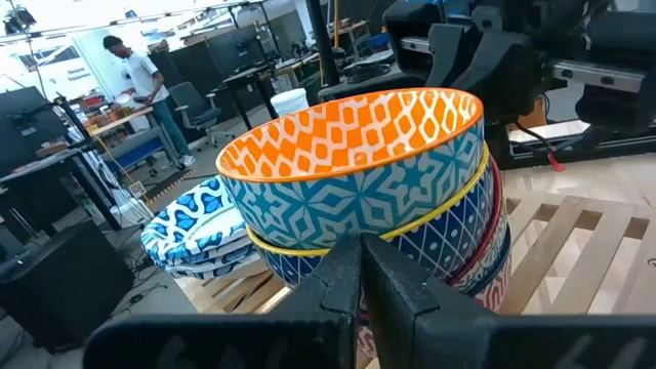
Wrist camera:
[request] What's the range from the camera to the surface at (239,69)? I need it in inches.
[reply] approx. 159.5 inches
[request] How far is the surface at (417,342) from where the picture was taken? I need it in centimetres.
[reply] approx. 5.7 centimetres
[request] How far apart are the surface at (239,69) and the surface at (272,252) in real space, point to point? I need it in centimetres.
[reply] approx. 434.1 centimetres
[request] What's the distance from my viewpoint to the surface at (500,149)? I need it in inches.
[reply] approx. 24.4 inches
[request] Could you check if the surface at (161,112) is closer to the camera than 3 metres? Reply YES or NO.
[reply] NO
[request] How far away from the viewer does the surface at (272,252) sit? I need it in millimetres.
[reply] approx. 121 millimetres
